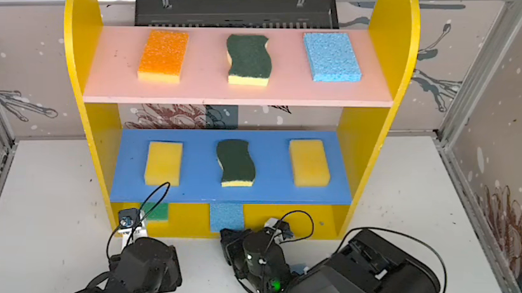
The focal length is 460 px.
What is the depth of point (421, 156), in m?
1.199
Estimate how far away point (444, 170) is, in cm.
116.7
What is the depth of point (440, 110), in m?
1.220
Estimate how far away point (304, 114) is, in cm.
123.8
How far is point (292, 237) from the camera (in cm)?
94.8
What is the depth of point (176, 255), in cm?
76.0
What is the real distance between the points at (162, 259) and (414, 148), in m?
0.876
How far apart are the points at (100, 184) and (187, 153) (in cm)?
20.7
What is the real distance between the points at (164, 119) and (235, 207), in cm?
34.1
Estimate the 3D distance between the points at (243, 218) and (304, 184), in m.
0.170
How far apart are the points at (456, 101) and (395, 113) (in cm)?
57.1
